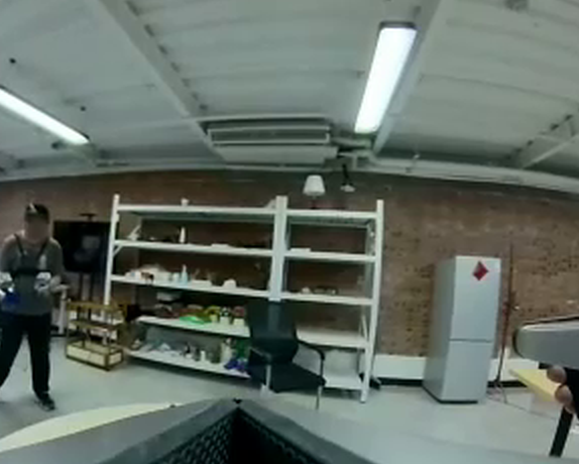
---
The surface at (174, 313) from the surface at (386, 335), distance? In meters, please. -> 2.47
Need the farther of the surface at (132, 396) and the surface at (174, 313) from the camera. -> surface at (174, 313)
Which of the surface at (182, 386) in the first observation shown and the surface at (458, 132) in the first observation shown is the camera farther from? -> surface at (458, 132) in the first observation shown
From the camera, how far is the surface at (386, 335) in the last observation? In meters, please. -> 3.47
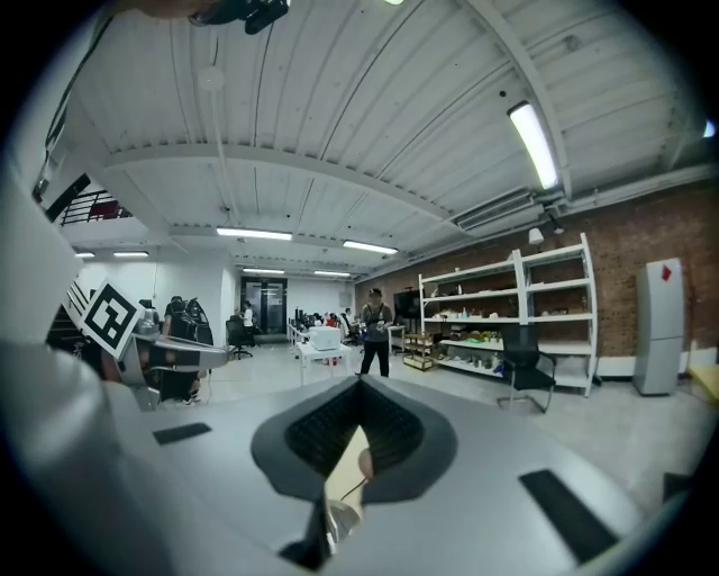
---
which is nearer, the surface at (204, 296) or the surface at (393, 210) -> surface at (393, 210)
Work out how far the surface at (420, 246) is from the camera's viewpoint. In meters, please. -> 4.16
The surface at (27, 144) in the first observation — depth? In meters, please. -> 3.45
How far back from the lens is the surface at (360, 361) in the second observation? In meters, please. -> 3.87
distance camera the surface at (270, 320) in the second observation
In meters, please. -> 5.23
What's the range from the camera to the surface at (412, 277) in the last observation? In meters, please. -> 4.66
